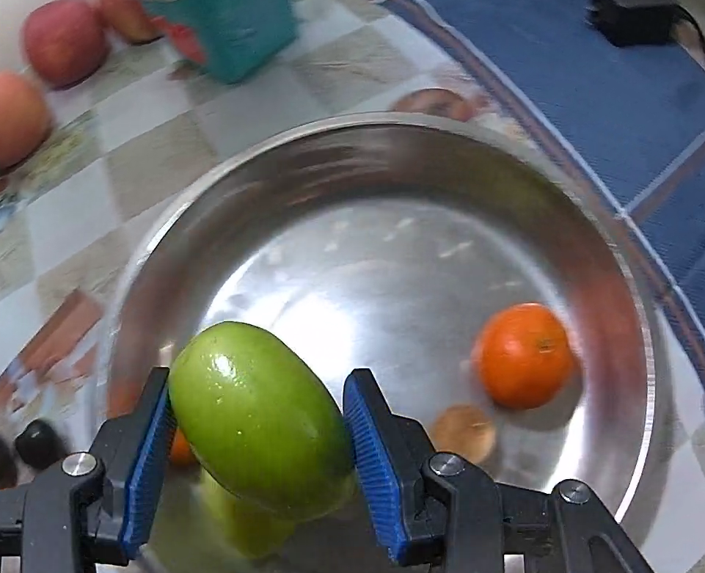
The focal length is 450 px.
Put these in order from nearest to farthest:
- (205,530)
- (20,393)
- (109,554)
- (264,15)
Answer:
(109,554) < (205,530) < (20,393) < (264,15)

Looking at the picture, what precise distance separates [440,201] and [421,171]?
0.055 ft

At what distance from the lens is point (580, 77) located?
0.236 metres

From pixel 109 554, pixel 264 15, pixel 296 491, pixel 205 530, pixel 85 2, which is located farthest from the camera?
pixel 85 2

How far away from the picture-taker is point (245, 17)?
0.719 feet

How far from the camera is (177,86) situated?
0.852 feet

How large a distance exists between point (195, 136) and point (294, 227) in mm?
92

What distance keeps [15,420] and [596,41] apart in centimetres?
43.6

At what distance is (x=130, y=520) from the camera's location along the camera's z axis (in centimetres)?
6.4

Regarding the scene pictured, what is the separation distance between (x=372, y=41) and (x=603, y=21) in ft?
0.570

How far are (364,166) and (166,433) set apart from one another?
149 millimetres

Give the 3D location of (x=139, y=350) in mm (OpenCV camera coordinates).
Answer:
(-90, 28, 176)

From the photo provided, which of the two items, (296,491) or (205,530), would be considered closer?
(296,491)

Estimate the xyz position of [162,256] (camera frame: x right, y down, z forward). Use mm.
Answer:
(-82, -13, 183)

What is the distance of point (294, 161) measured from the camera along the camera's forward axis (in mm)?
198

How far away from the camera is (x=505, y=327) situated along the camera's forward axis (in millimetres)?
159

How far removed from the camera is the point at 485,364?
163mm

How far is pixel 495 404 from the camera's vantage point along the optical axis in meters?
0.177

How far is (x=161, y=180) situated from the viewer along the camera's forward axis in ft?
0.753

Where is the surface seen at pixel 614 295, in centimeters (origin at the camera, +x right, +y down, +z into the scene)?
(11.0, 0.5, 16.4)

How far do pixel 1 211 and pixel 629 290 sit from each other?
36.2 cm

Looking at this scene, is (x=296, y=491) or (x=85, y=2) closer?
(x=296, y=491)

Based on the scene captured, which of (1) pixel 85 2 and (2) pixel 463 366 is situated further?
(1) pixel 85 2
